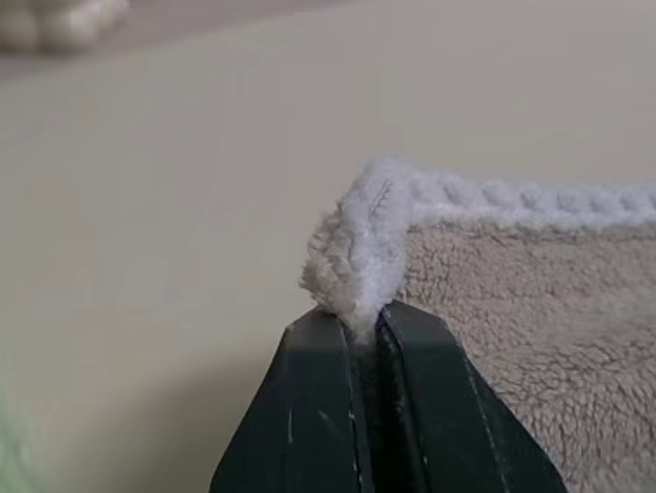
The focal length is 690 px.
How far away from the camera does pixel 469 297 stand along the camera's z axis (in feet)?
0.372

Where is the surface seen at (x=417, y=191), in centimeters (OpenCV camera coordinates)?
(1.3, -0.8, 10.4)

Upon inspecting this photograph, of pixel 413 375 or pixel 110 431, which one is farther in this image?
pixel 110 431

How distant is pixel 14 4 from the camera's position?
0.397m

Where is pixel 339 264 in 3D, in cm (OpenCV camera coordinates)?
(0.1, 0.2, 9.3)

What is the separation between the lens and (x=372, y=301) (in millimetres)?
89

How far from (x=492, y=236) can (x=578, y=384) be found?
2.7 centimetres

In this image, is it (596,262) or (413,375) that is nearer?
(413,375)

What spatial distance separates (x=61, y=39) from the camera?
405mm

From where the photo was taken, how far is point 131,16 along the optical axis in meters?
0.478

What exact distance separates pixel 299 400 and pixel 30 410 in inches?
4.91

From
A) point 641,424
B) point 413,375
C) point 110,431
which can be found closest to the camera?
point 413,375

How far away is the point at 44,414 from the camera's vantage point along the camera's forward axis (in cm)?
16.7

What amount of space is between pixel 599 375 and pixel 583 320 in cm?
1.2

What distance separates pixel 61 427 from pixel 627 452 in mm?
126

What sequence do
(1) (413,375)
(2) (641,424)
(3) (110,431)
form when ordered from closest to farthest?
(1) (413,375) < (2) (641,424) < (3) (110,431)

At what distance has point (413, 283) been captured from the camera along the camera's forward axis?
0.109m

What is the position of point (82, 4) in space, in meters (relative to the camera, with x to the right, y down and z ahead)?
(-0.150, -0.148, 0.410)

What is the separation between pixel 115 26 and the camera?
452mm

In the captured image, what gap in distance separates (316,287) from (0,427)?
0.086 m

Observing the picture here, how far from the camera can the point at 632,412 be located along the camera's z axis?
10.6cm

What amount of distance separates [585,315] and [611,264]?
15 millimetres
